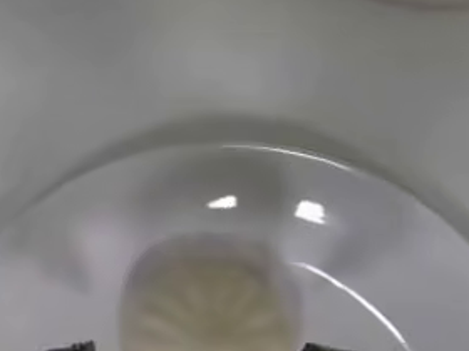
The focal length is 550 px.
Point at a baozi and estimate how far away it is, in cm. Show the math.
Location: (206, 331)
Edges: (119, 319), (298, 319)
Apparent size = 298 − 119 = 179 px
Real size ≈ 8.9 cm
Depth = focal length × real size ÷ apparent size = 550 × 8.9 ÷ 179 = 27.3 cm
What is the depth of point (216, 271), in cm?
27.1
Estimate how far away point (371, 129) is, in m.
0.29
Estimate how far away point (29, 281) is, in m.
0.26
